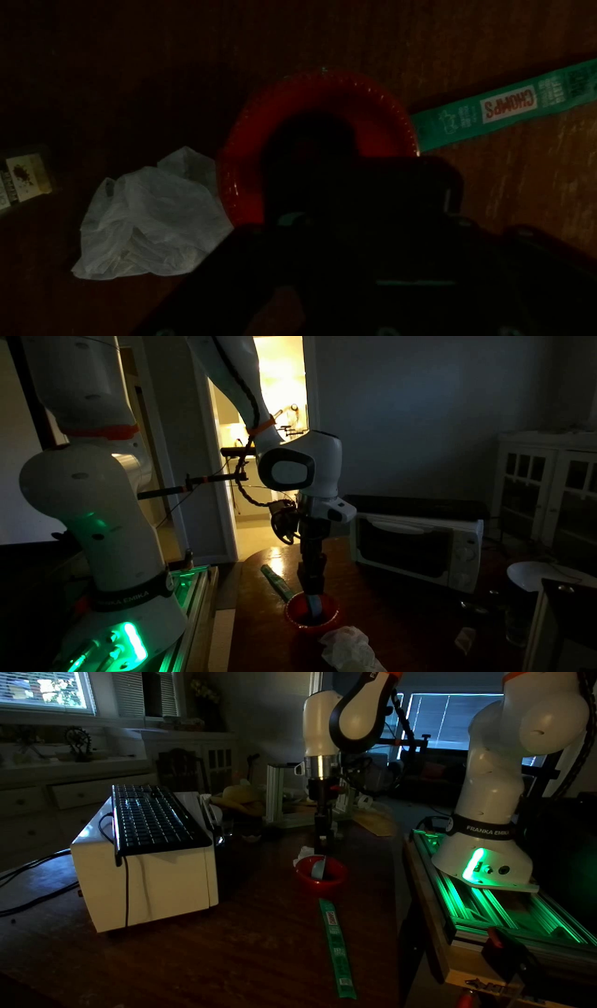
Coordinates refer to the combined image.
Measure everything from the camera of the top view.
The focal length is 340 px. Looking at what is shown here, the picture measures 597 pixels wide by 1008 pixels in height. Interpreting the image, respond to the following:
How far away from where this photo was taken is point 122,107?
0.28m

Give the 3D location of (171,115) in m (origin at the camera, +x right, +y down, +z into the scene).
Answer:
(-0.106, -0.045, 0.280)

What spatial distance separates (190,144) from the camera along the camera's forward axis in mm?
286

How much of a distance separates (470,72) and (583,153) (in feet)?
0.44

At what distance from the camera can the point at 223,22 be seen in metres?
0.27

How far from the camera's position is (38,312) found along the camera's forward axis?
30.7 cm

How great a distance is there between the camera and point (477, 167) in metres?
0.30

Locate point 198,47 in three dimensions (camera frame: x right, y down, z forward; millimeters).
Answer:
(-81, -97, 270)

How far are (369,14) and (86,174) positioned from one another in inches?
10.48

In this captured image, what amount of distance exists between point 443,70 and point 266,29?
14.9cm

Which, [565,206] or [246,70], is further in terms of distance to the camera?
[565,206]

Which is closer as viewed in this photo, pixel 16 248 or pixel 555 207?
pixel 16 248

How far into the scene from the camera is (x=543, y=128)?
0.30m

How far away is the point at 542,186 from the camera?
12.29 inches

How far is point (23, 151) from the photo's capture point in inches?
9.85

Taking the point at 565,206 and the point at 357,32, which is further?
the point at 565,206

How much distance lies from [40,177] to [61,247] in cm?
7.3
